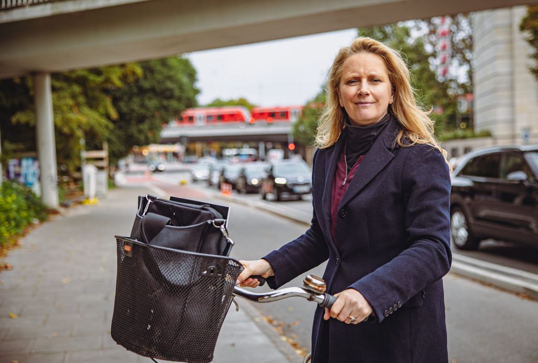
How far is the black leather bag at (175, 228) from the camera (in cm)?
175.3
